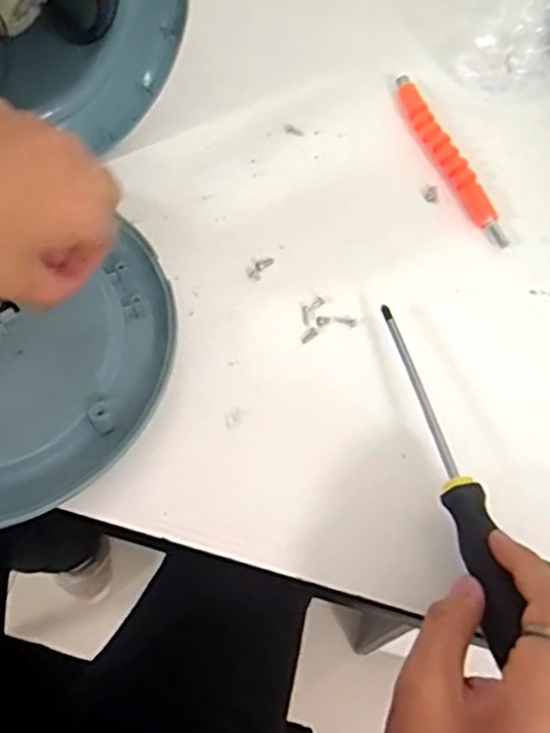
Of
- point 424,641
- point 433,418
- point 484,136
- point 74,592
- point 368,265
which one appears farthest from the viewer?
point 74,592

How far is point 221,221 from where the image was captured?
1.574 feet

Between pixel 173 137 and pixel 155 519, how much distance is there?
0.293 metres

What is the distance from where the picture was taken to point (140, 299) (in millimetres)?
429

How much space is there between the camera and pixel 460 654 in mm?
303

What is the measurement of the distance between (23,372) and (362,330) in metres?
0.212

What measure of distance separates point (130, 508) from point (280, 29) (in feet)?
1.357

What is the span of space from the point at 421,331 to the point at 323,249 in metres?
0.088

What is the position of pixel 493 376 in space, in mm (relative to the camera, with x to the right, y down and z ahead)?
(135, 7, 436)

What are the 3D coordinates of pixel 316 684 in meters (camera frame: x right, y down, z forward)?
(0.040, 0.320, 0.686)

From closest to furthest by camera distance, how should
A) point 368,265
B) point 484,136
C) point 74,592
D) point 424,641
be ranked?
point 424,641, point 368,265, point 484,136, point 74,592

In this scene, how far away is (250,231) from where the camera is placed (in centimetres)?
47.7

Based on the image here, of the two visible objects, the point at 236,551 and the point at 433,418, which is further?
the point at 433,418

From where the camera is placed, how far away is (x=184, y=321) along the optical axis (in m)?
0.442

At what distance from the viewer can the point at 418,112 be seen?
0.520 metres

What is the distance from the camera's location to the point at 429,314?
0.450 meters

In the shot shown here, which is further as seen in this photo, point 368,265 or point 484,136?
point 484,136

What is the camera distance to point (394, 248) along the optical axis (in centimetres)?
47.2

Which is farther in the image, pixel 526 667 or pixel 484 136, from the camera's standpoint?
pixel 484 136

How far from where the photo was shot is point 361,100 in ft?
1.767

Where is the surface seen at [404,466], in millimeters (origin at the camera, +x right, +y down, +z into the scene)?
(75, 59, 404)

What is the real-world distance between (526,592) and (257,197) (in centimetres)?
31.5

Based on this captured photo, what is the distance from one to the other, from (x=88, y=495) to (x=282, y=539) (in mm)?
113
